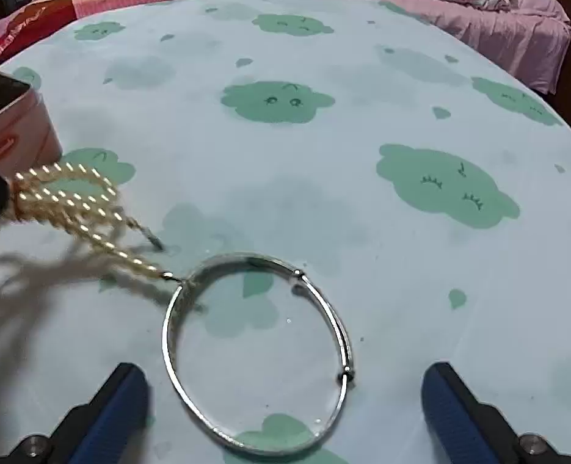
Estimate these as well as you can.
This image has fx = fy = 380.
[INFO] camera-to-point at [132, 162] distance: 18 centimetres.
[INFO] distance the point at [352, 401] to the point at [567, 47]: 154 centimetres.
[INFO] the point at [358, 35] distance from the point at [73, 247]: 25 centimetres.
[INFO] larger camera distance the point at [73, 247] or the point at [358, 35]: The point at [358, 35].
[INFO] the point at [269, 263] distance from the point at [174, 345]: 5 centimetres.
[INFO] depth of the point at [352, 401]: 10 centimetres.
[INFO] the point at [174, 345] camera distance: 12 centimetres.
